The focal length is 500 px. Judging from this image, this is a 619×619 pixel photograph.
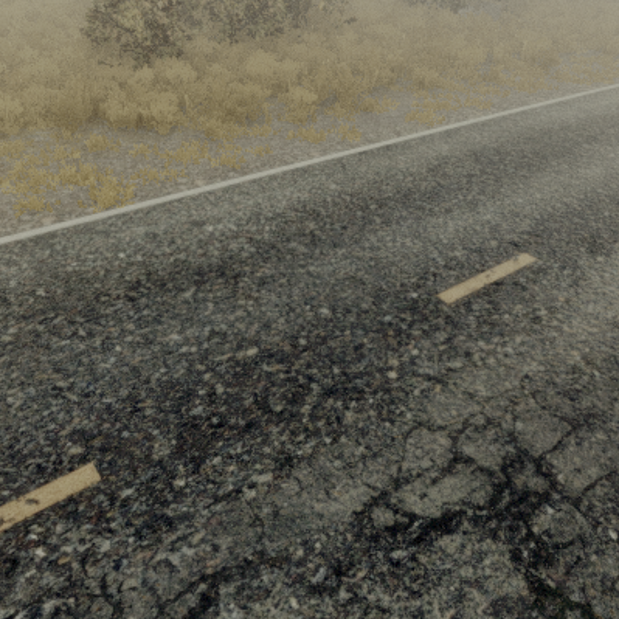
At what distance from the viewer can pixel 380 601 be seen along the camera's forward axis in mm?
3261

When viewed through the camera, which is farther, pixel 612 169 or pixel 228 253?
pixel 612 169

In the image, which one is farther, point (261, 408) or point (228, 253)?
point (228, 253)

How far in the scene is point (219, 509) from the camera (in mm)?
3493

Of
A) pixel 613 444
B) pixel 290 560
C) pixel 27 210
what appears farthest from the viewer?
pixel 27 210

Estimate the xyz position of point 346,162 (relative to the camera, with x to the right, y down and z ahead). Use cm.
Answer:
(55, -241, 858)

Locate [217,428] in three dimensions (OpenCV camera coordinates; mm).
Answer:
(-777, 1003, 4010)

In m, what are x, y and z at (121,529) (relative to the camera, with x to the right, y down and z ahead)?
(-1.32, 1.55, 3.24)

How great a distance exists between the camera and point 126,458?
12.0 feet

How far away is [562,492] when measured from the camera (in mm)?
4202

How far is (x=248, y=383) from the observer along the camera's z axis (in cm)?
444

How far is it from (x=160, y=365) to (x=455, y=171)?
6.29 metres

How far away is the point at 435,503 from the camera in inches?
153

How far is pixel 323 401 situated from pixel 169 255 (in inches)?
106

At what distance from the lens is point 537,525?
12.9ft

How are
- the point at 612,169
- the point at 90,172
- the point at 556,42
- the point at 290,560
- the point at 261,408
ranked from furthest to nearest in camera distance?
the point at 556,42, the point at 612,169, the point at 90,172, the point at 261,408, the point at 290,560

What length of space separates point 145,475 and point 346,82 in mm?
9457

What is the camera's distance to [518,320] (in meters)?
5.80

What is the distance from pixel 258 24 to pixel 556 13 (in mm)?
13952

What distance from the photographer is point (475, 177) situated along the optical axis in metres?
8.59

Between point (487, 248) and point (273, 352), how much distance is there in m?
3.55

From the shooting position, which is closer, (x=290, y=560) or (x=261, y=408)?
(x=290, y=560)

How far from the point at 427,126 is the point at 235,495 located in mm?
9208
